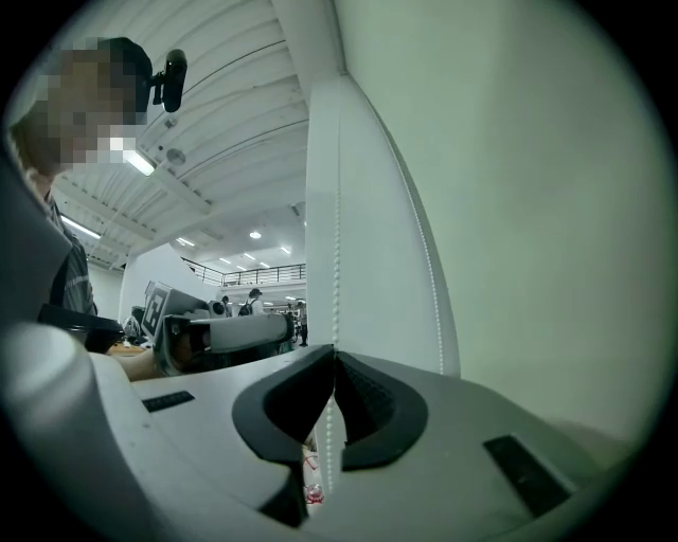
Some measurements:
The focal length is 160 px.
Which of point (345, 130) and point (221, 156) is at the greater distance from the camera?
Point (221, 156)
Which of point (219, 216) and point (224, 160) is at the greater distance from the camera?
Point (219, 216)
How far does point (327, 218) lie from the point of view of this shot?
28.2 centimetres
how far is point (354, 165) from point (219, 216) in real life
217.1 centimetres
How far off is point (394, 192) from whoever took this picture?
27.9 centimetres
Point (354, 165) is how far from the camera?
31.2 centimetres
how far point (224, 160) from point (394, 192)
182.5 centimetres
